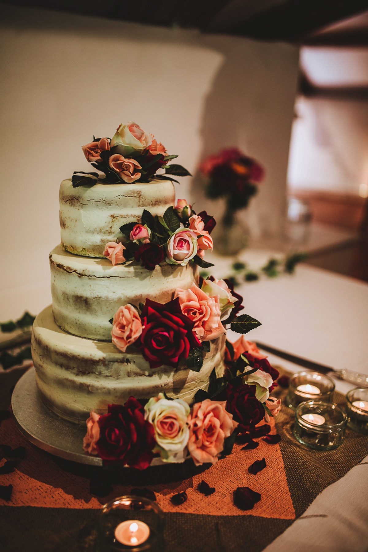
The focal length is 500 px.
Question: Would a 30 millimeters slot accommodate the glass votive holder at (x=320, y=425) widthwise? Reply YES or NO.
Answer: NO

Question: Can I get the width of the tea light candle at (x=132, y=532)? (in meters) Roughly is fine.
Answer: 0.04 meters

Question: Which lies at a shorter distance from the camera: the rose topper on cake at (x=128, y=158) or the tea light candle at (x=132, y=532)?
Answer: The tea light candle

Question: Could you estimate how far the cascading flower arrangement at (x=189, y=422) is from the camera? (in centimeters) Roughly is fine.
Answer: 59 centimeters

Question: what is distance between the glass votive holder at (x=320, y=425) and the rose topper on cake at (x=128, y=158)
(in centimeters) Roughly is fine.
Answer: 44 centimeters

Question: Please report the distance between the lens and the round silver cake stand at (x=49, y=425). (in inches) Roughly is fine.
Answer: 25 inches

